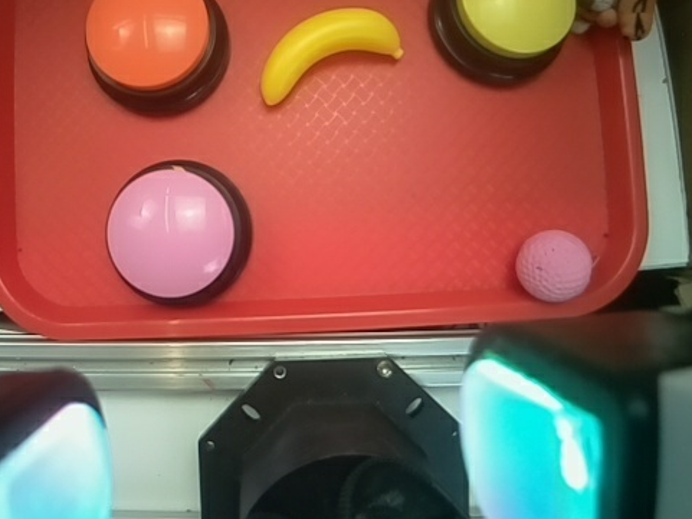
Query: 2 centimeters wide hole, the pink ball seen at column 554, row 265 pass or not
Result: No.
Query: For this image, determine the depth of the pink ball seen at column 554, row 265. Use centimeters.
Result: About 25.7 centimeters.
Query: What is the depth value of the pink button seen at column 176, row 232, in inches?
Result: Around 10.0 inches.
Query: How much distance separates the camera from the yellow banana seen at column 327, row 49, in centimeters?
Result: Roughly 28.0 centimeters from the viewpoint.
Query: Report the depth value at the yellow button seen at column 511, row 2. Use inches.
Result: Its depth is about 10.1 inches.
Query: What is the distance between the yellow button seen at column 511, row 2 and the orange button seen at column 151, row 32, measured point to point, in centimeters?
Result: 20.0 centimeters
